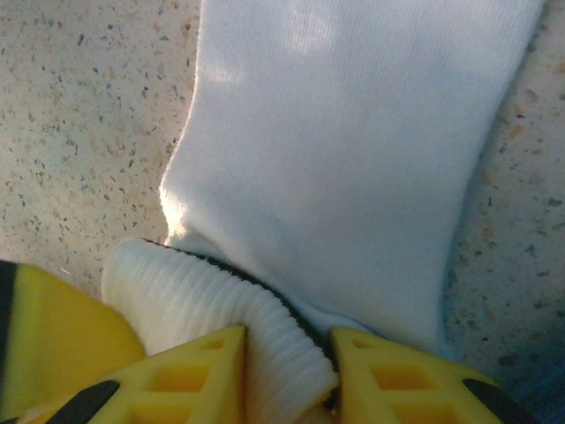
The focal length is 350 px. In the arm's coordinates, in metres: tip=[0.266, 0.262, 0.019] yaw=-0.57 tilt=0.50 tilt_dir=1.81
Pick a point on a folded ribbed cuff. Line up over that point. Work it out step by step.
Folded ribbed cuff: at (265, 331)
Where the gripper would land: (288, 344)
Gap right in the picture ~ -0.004 m
Gap up in the picture ~ 0.006 m
Picture right, in the arm's axes = (cos(yaw), sin(yaw)) = (cos(-0.57), sin(-0.57)) = (0.842, -0.540)
Picture up, in the arm's axes = (-sin(yaw), cos(yaw)) = (0.540, 0.842)
Move = gap right * picture right + gap up * picture up = -0.004 * (0.842, -0.540) + 0.006 * (0.540, 0.842) = (0.000, 0.007) m
Target = tip + move = (0.266, 0.262) + (0.000, 0.007) = (0.266, 0.269) m
Distance to move = sqrt(0.000**2 + 0.007**2) = 0.007 m
Lined up to begin with (within 0.02 m)? 0.007 < 0.02, so yes
